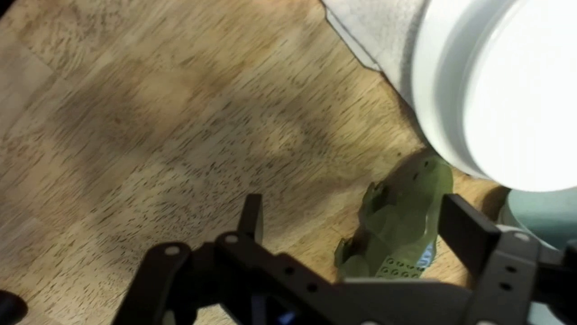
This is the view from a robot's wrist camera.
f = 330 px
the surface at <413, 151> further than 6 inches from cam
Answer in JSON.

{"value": true}

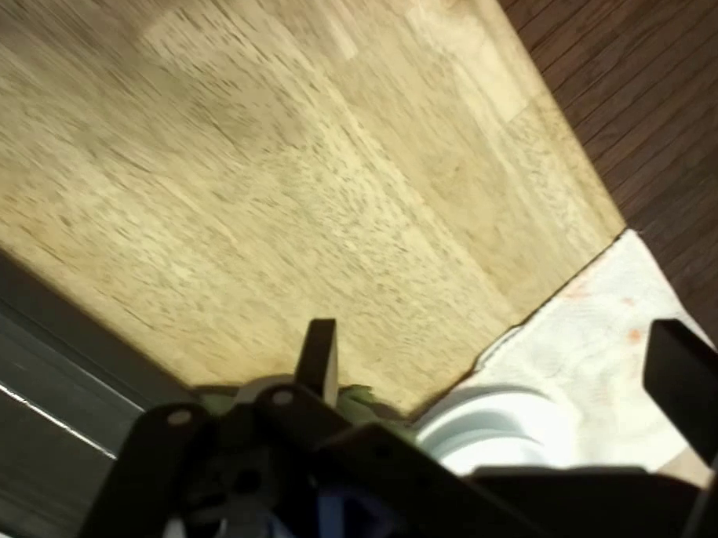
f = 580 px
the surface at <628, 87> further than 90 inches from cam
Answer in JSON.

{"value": false}

